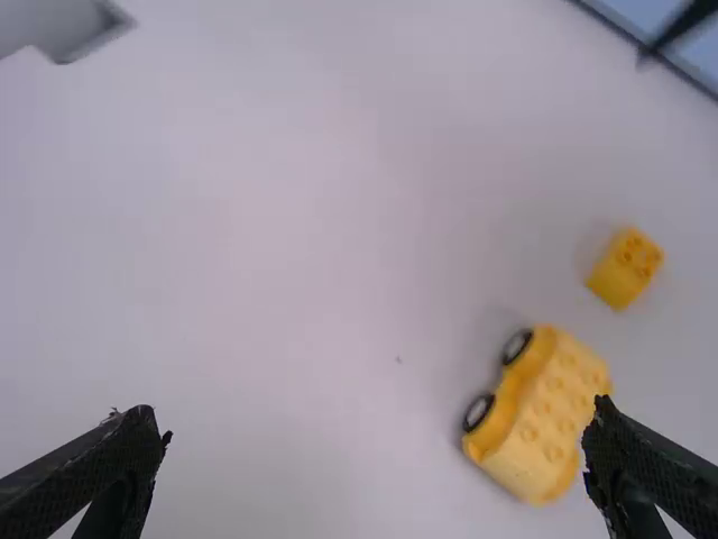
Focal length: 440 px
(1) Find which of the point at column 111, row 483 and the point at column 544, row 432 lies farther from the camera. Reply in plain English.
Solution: That would be the point at column 544, row 432.
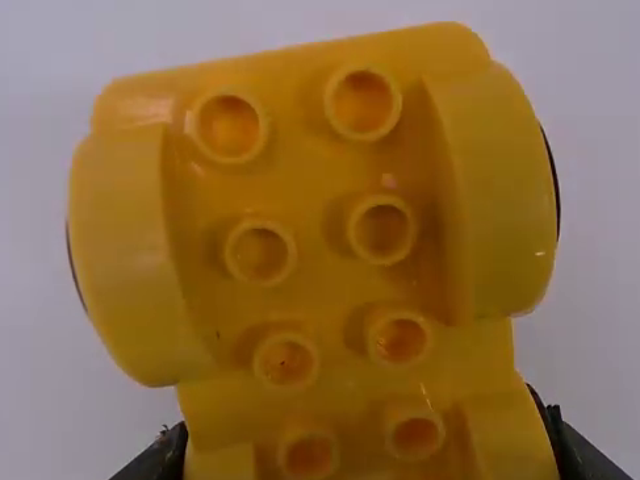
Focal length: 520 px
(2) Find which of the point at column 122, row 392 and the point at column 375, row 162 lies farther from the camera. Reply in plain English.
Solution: That would be the point at column 122, row 392.
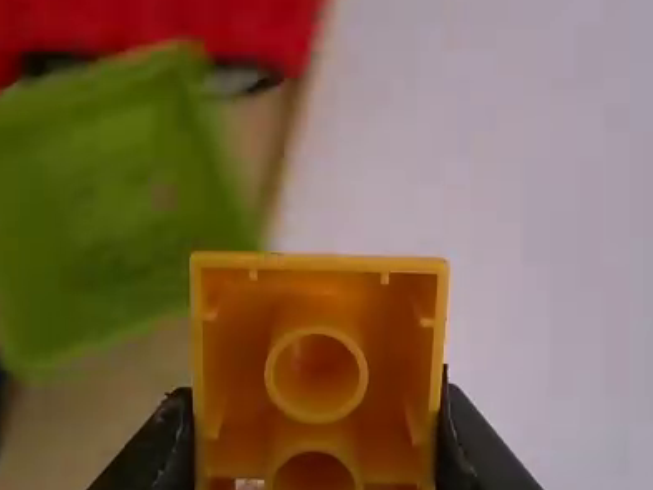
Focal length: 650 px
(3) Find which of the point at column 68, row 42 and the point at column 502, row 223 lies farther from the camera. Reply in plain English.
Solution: That would be the point at column 502, row 223.
